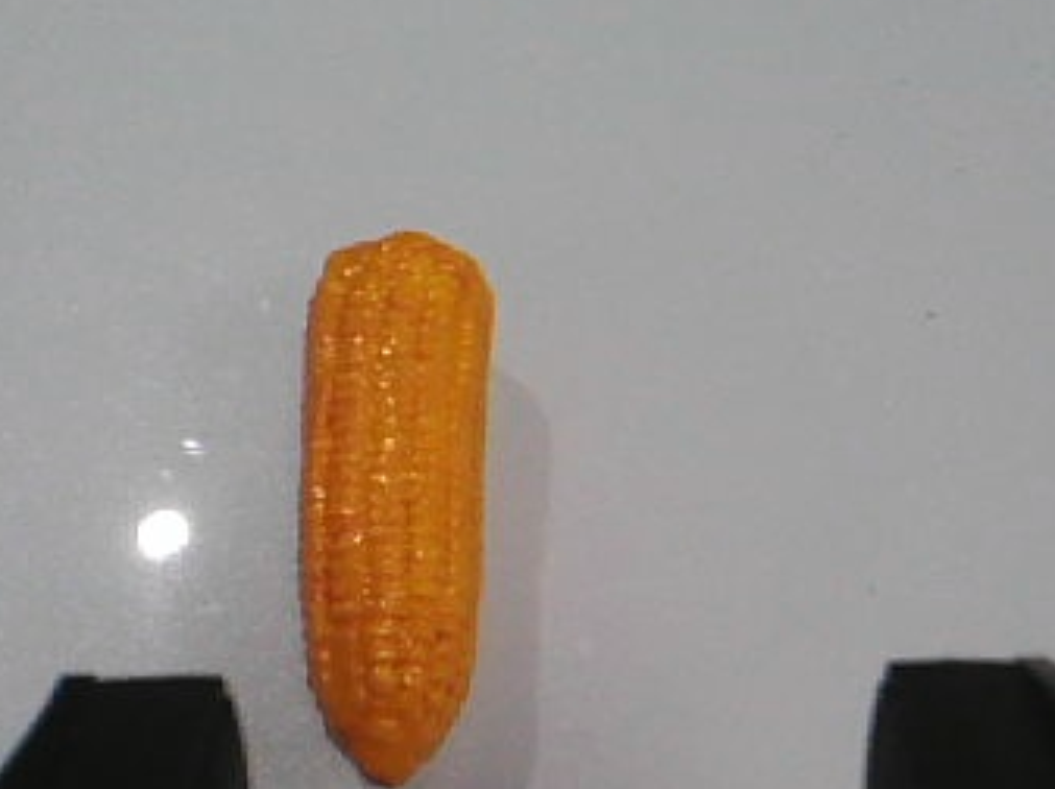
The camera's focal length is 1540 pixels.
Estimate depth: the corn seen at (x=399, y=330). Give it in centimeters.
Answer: 36 cm.
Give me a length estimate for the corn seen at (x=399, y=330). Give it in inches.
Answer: 5 in.
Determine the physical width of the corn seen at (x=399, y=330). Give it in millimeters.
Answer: 40 mm.
